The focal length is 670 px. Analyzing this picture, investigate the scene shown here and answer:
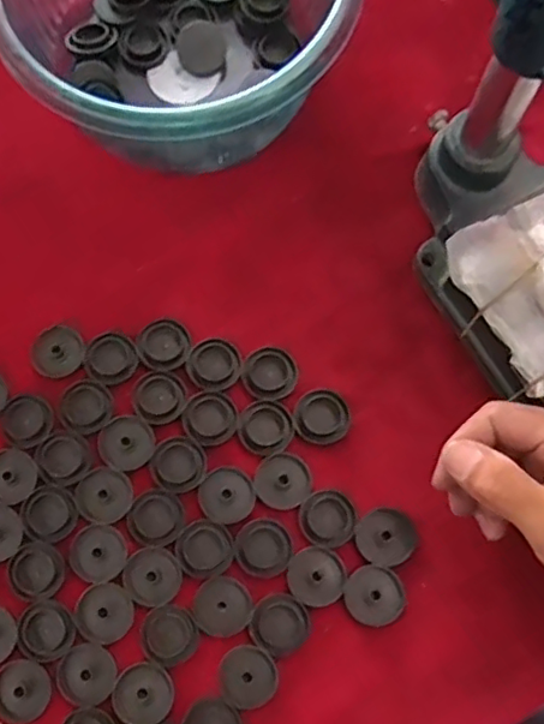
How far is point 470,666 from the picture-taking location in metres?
0.36

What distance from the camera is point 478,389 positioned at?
412 mm

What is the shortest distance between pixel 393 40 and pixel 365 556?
1.189 feet

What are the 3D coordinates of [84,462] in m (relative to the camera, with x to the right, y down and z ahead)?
(-0.112, 0.061, 0.393)

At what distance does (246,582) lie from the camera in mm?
371

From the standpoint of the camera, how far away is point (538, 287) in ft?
1.28

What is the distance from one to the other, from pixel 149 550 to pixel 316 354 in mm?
155

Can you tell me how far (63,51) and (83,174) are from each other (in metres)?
0.09

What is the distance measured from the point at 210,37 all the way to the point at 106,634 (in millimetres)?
392

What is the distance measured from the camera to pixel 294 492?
15.30 inches

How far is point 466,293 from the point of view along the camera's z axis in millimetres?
402

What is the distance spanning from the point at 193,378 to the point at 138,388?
0.03 metres

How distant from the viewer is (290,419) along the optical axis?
0.40 m

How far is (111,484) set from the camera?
38.9 cm

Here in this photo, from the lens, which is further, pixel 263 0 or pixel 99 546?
pixel 263 0

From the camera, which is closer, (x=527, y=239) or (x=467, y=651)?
(x=467, y=651)

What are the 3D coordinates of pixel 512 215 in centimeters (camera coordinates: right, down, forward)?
(13.8, -8.2, 41.3)

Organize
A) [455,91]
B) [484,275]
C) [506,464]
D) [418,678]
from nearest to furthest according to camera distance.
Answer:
[506,464], [418,678], [484,275], [455,91]

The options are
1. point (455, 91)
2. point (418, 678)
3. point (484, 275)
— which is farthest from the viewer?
point (455, 91)

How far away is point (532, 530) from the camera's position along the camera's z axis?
0.31m

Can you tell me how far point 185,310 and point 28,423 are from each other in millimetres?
121

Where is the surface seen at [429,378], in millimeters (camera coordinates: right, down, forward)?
(94, 12, 415)

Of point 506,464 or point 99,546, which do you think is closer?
point 506,464
